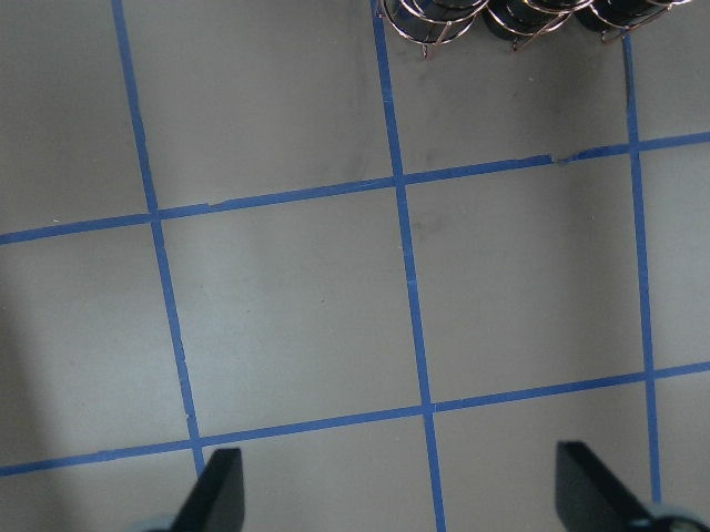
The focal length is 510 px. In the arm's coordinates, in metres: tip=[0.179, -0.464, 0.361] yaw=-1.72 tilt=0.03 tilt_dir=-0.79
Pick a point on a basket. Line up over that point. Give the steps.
Basket: at (523, 17)
Going straight down, the gripper lands at: (364, 299)
Offset right in the image ≈ 0.136 m
Offset up in the image ≈ 0.247 m
Image right, in the arm's axes = (cos(yaw), sin(yaw)) = (cos(-1.72), sin(-1.72)) = (-0.149, -0.989)
Image up, in the arm's axes = (-sin(yaw), cos(yaw)) = (0.989, -0.149)
Move = offset right × image right + offset up × image up = 0.136 × (-0.149, -0.989) + 0.247 × (0.989, -0.149) = (0.224, -0.171) m
New position = tip + move = (0.179, -0.464) + (0.224, -0.171) = (0.403, -0.635) m
Distance to move = √(0.224² + (-0.171)²) = 0.282 m
Lined up before the move (within 0.02 m)? 0.282 ≥ 0.02, so no
